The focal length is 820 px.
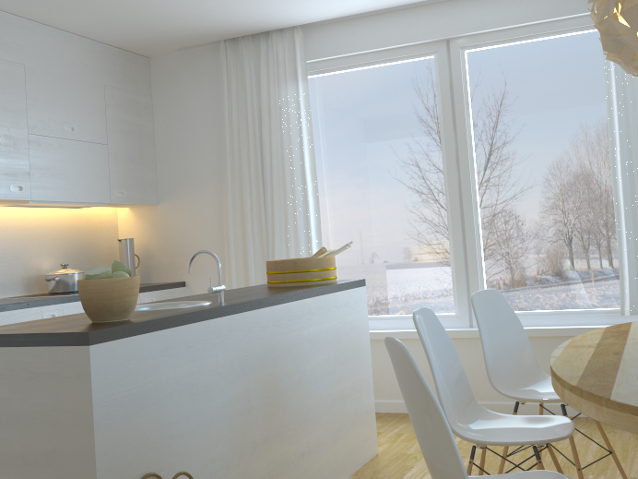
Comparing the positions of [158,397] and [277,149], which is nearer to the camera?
[158,397]

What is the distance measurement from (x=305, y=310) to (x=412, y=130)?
2.22 meters

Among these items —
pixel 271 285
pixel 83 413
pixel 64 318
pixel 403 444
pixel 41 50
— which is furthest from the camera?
pixel 41 50

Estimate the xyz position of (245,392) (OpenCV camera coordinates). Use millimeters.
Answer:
(-284, 588, 3169)

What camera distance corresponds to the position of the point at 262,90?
5.81 metres

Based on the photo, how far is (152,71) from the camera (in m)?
6.25

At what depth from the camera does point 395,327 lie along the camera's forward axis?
18.4ft

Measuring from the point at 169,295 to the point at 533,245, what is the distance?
8.47ft

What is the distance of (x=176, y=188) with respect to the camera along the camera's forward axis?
20.3 ft

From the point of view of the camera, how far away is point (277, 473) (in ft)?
11.1

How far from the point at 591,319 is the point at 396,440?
144 centimetres

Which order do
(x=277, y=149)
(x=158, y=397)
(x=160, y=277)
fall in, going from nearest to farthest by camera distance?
(x=158, y=397)
(x=277, y=149)
(x=160, y=277)

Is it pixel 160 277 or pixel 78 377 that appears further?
pixel 160 277

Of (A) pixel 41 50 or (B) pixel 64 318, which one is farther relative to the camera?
(A) pixel 41 50

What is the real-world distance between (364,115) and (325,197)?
0.64 metres

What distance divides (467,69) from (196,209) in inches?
87.8

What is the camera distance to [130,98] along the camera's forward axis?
5998 millimetres

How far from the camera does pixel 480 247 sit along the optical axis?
5.40 m

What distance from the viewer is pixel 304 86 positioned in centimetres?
574

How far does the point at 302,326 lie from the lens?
3713 millimetres

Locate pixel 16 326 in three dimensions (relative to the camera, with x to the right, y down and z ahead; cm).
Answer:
(-102, 29, 272)

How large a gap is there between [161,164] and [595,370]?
4.39m

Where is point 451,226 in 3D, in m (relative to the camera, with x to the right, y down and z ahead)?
(0.88, -0.09, 5.47)
